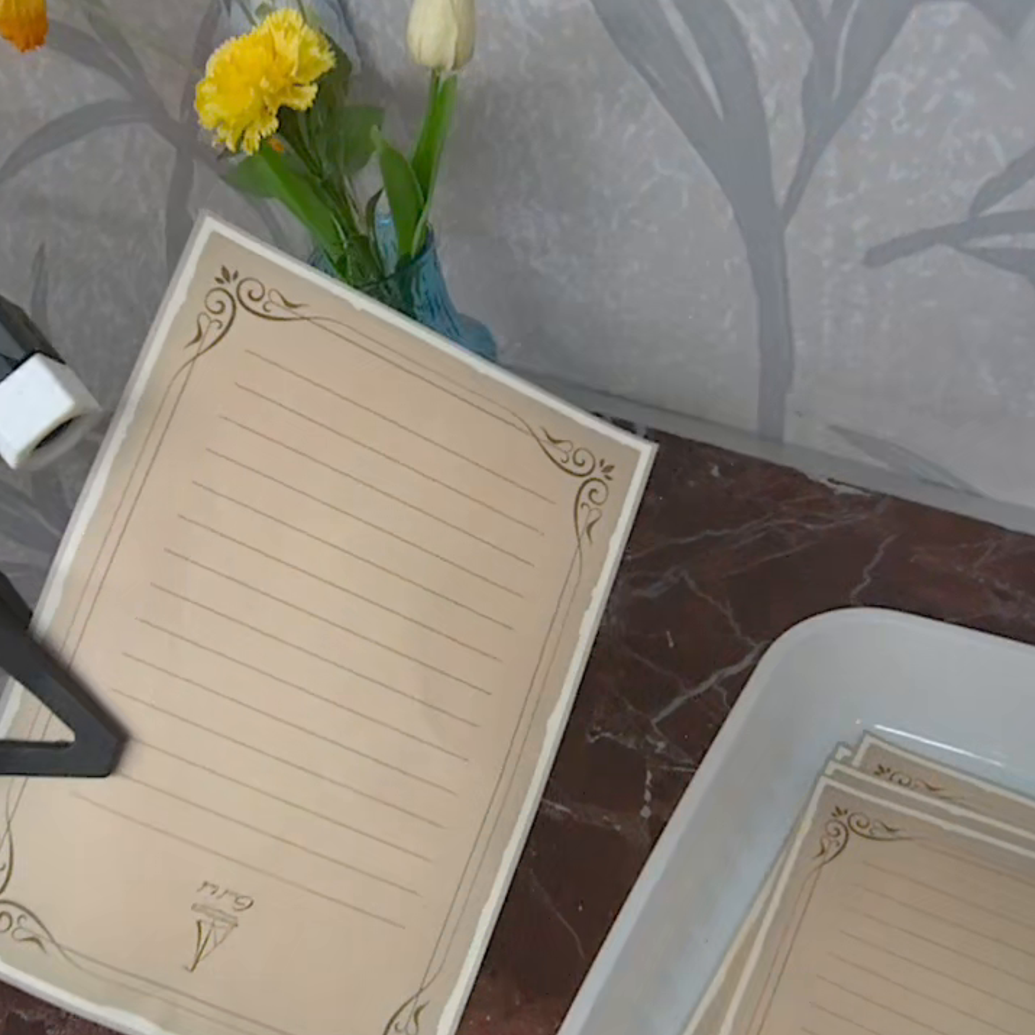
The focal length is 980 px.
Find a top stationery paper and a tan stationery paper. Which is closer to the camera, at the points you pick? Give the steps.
Top stationery paper: at (345, 539), depth ≈ 33.8 cm
Tan stationery paper: at (990, 1003), depth ≈ 42.0 cm
Compare the depths: 33.8 < 42.0
Closer: top stationery paper
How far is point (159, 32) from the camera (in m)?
0.700
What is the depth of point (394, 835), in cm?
33.8
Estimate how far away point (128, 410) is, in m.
0.326
